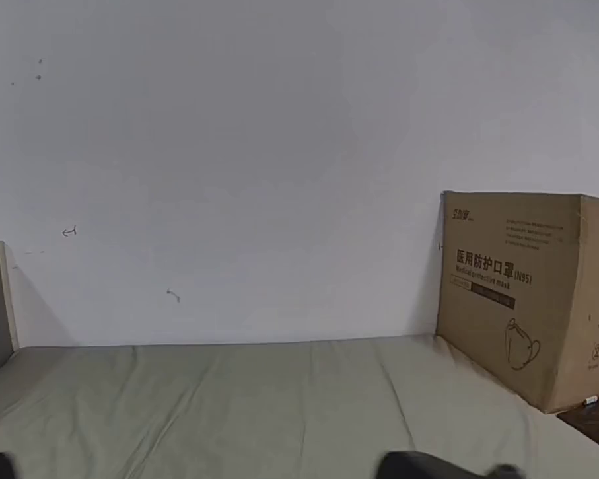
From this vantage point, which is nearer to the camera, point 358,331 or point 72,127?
point 72,127

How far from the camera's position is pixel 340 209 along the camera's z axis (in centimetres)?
121.7

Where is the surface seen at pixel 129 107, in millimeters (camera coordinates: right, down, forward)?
(-507, -432, 1054)

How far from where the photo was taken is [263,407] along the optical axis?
77.3cm

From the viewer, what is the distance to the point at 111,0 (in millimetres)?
1004

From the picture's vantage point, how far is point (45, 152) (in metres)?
1.001

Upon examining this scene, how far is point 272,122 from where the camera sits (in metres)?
1.149

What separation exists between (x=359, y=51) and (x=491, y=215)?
65.5 cm

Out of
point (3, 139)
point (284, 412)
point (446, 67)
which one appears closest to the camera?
point (284, 412)

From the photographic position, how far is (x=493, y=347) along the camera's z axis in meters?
1.000

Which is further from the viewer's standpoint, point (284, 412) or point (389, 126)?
point (389, 126)

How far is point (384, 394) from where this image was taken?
0.852 meters

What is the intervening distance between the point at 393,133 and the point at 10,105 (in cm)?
128.4

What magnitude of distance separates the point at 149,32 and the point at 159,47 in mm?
70

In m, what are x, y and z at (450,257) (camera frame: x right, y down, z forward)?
(0.527, 0.048, 1.267)

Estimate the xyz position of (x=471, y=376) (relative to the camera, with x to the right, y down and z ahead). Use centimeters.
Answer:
(49.9, 35.4, 95.3)

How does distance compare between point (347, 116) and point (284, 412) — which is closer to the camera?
point (284, 412)

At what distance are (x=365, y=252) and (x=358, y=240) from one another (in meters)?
0.046

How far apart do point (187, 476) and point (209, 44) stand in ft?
3.847

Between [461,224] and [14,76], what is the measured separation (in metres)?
1.563

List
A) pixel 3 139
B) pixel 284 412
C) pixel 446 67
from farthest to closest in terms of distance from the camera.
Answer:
pixel 446 67
pixel 3 139
pixel 284 412

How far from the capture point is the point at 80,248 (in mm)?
1054

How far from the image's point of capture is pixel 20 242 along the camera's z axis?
3.279ft
